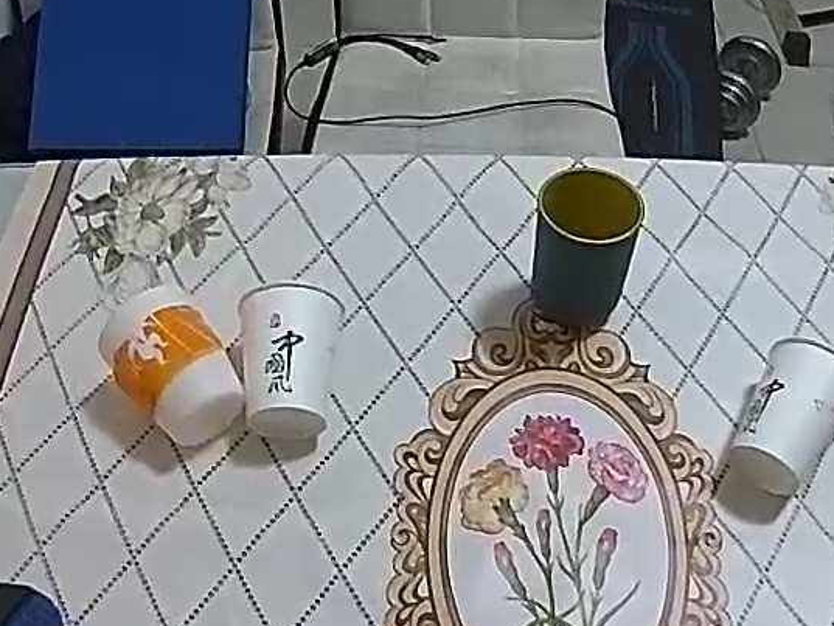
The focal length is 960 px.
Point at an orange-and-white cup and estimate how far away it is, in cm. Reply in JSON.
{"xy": [163, 353], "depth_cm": 58.4}
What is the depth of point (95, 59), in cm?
114.0
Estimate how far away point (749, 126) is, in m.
1.863
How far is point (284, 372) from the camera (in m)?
0.592
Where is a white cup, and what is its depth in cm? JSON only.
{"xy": [284, 325], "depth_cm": 60.6}
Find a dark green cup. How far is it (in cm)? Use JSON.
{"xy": [586, 227], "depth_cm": 65.5}
